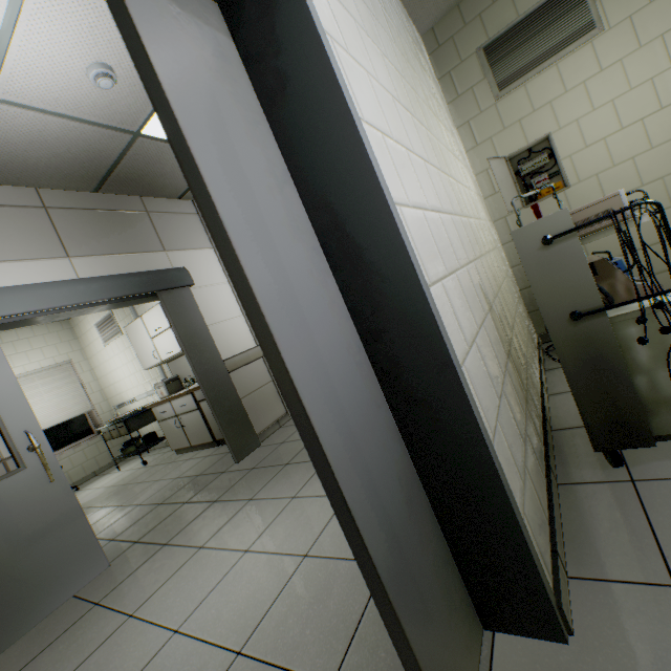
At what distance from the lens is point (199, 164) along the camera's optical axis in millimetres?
718

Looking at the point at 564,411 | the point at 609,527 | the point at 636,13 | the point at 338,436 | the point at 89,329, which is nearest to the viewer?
the point at 338,436

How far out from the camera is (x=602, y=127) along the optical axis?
2842 mm

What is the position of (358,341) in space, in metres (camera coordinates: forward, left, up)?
(1.02, -0.07, -0.02)

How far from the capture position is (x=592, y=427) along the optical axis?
1.48 meters

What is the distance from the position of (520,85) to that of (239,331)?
3991mm

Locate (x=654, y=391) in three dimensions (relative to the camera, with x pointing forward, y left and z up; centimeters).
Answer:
(137, -130, -23)

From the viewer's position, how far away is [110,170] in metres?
3.31

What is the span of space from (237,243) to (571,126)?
3.56 meters

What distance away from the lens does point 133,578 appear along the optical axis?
234 cm

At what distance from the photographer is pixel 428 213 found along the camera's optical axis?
4.06 ft

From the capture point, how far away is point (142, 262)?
3.73 meters

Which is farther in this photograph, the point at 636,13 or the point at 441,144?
the point at 636,13

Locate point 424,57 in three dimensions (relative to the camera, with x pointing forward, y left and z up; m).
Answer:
(2.95, -0.78, 2.45)

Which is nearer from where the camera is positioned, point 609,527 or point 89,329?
point 609,527

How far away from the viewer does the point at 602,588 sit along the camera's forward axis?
1072 millimetres

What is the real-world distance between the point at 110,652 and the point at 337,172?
8.23 feet

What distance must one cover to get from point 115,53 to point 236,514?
336 cm

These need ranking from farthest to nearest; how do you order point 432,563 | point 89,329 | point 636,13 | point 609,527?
point 89,329 > point 636,13 > point 609,527 > point 432,563

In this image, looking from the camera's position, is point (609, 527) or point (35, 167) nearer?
point (609, 527)

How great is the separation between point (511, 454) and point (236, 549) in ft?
6.13

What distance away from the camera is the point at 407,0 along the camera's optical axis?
2797mm

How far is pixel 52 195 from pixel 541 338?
5033mm
